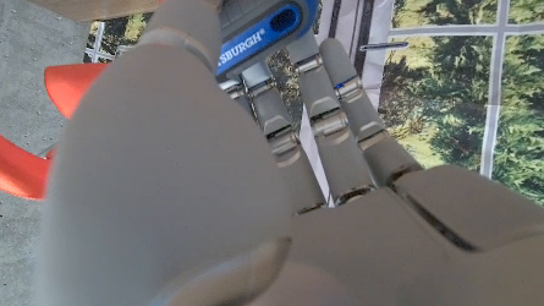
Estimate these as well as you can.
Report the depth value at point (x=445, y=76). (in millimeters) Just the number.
317
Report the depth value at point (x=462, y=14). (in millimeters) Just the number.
316
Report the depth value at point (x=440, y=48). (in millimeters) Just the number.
322
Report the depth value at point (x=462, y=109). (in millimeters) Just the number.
304
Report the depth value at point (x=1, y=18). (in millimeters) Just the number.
615
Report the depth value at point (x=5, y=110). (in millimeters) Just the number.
646
